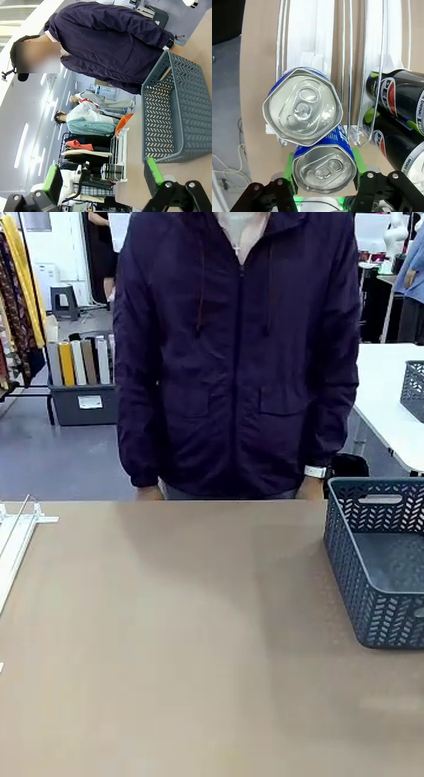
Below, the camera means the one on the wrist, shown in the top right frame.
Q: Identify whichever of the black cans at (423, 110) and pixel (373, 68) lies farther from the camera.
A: pixel (373, 68)
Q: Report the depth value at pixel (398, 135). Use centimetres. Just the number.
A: 16
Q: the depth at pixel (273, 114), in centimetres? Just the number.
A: 10
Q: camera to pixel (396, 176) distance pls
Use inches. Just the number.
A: 4
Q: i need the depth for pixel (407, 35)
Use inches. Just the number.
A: 9
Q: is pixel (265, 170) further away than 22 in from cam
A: No.
